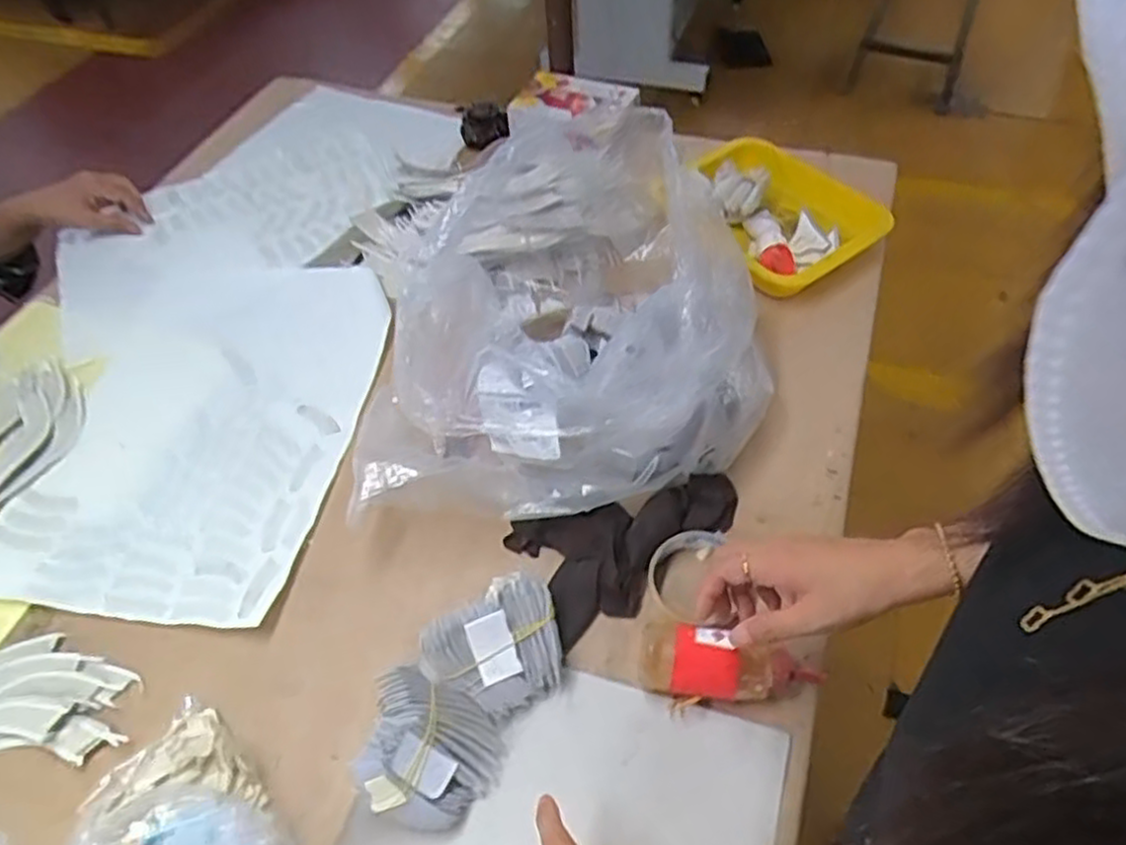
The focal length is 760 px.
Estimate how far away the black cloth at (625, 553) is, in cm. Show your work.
Opposite edges: (547, 585), (733, 485)
Real span ≈ 19.0 cm
Span in the image = √((733 − 547)² + (585 − 485)²) = 211 px
Distance from the camera = focal length × real span ÷ span in the image = 760 × 19.0 ÷ 211 = 68.4 cm
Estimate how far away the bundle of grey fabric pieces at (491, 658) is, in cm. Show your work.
Opposite edges: (422, 672), (548, 587)
Real span ≈ 12.1 cm
Span in the image = √((548 − 422)² + (672 − 587)²) = 152 px
Distance from the camera = focal length × real span ÷ span in the image = 760 × 12.1 ÷ 152 = 60.5 cm
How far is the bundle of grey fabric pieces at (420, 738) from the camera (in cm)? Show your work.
Opposite edges: (453, 687), (406, 828)
Real span ≈ 11.0 cm
Span in the image = √((453 − 406)² + (828 − 687)²) = 149 px
Distance from the camera = focal length × real span ÷ span in the image = 760 × 11.0 ÷ 149 = 56.1 cm
